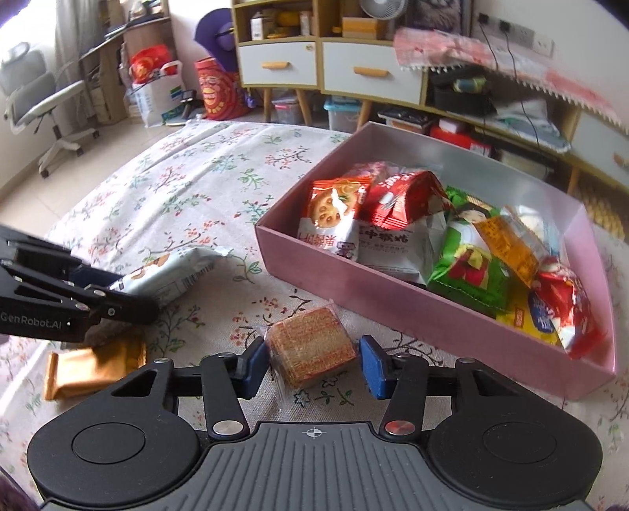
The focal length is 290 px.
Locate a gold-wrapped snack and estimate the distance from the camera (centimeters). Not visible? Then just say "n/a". (94,366), 15 cm
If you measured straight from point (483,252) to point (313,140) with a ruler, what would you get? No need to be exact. about 27 cm
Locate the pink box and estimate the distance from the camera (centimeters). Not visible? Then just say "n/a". (354,295), 17 cm
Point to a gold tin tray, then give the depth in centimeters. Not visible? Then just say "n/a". n/a
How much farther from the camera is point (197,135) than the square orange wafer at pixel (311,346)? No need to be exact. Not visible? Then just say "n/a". about 26 cm
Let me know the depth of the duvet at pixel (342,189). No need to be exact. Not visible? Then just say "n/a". n/a
